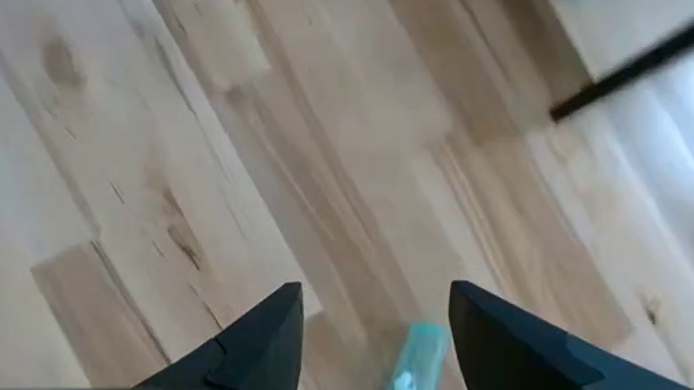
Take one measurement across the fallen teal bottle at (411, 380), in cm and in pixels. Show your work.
Actual size ≈ 2.7 cm
Opposite edges: (391, 376), (436, 387)
Size in pixels = √((436 − 391)² + (387 − 376)²) = 46 px
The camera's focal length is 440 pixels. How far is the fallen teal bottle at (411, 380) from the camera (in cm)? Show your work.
Depth = focal length × actual size / size in pixels = 440 × 2.7 / 46 = 25.8 cm
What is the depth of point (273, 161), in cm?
26.5
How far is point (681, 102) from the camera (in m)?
0.300
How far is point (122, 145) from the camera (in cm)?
25.6
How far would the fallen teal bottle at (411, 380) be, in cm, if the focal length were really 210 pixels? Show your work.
Depth = focal length × actual size / size in pixels = 210 × 2.7 / 46 = 12.3 cm
